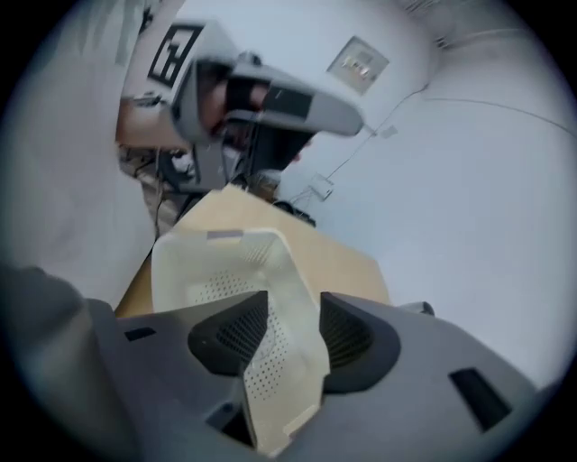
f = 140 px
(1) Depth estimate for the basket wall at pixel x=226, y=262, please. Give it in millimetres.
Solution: The z-distance from the camera to the basket wall at pixel x=226, y=262 is 310mm.
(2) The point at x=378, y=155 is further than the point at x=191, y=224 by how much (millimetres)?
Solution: The point at x=378, y=155 is farther from the camera than the point at x=191, y=224 by 875mm.
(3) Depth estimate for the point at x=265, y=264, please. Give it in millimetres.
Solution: The distance between the lens and the point at x=265, y=264 is 372mm.
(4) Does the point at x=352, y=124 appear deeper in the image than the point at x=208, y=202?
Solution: No
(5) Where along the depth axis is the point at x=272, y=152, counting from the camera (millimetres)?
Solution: From where the picture was taken, the point at x=272, y=152 is about 143mm away.
